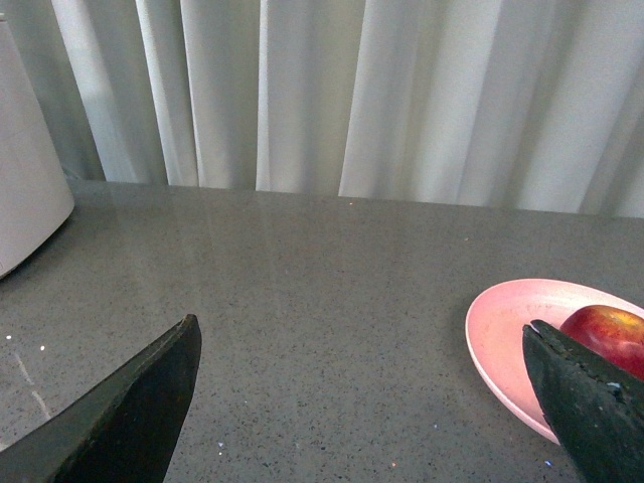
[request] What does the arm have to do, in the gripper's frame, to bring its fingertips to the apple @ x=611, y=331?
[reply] Right 241 mm, down 164 mm and forward 182 mm.
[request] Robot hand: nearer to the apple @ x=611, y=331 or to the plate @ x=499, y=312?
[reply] The apple.
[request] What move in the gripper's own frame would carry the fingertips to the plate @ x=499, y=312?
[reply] Right 194 mm, down 222 mm and forward 279 mm.
